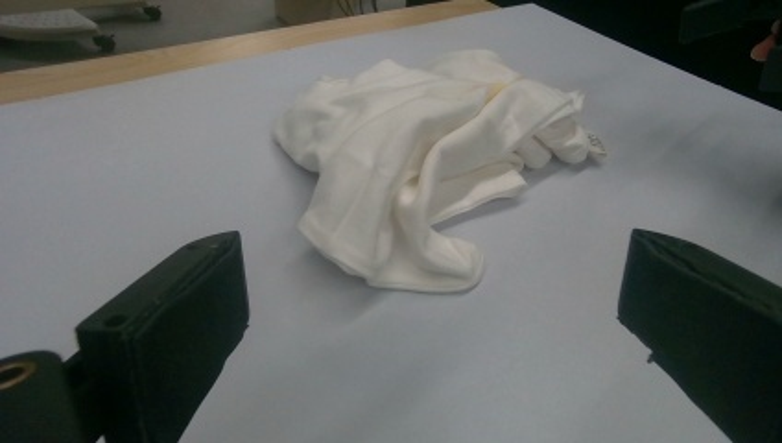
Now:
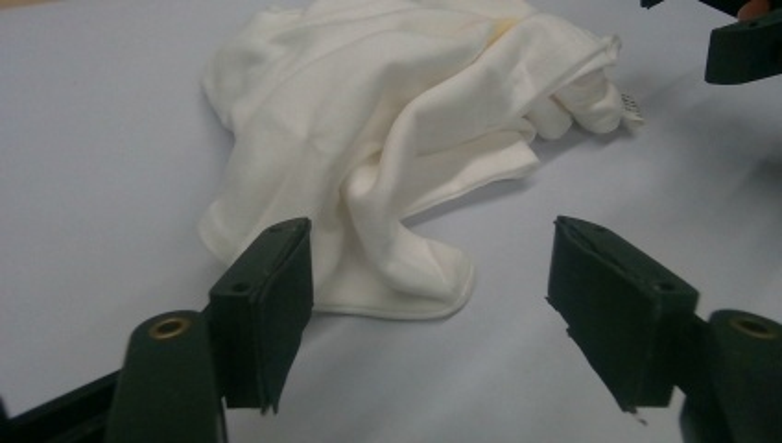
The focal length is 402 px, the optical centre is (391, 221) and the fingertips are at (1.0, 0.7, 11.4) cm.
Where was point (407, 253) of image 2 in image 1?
[437, 246]
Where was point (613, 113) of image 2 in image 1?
[581, 148]
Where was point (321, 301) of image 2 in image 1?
[379, 280]
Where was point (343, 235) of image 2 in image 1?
[393, 234]
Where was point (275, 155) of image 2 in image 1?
[352, 178]
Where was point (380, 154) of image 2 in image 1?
[418, 178]
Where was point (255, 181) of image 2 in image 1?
[340, 195]
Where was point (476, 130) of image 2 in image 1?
[480, 162]
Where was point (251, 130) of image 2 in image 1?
[334, 162]
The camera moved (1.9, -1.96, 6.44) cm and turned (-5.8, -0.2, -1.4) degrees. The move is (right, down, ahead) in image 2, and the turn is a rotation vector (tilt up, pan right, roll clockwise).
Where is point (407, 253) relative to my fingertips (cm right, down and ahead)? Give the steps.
Match in image 1: (437, 246)
Lens distortion: small
Without the rotation = (437, 246) rotated by (5.8, 0.2, 1.4) degrees = (438, 206)
Shift in y = 206 - 253 = -47 px
Pixels from centre = 206 - 221 = -15 px
Depth = (focal length * move down - pixels from centre * move ahead) / shift = (402 * (-1.96) - (-15) * 6.44) / (-47) = (-787.92 - (-96.6)) / (-47) = -691.32 / (-47) = 14.7 cm
Right of the camera = (x - centre x) * depth / focal length = (407 - 391) * 14.7 / 402 = 0.6 cm
Down from the camera = (y - centre y) * depth / focal length = (253 - 221) * 14.7 / 402 = 1.2 cm
Offset = (right, down, depth) - fingertips = (0.6, 1.2, 14.7) - (1.0, 0.7, 11.4) = (-0.4, 0.5, 3.3) cm
Would closing now pinch that exact spot? no
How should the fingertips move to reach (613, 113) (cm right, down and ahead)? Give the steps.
Match in image 1: (581, 148)
Lens distortion: small
Without the rotation = (581, 148) rotated by (5.8, 0.2, 1.4) degrees = (589, 110)
Shift in x = 589 - 613 = -24 px
Pixels from centre = 589 - 391 = 198 px
Depth = (focal length * move right - pixels from centre * move ahead) / shift = (402 * 1.9 - 198 * 6.44) / (-24) = (763.8 - 1275.12) / (-24) = -511.32 / (-24) = 21.3 cm
Right of the camera: about 11.9 cm
Down from the camera: about -5.8 cm
Offset = (right, down, depth) - fingertips = (11.9, -5.8, 21.3) - (1.0, 0.7, 11.4) = (10.9, -6.5, 9.9) cm
Would closing now pinch that exact spot? no
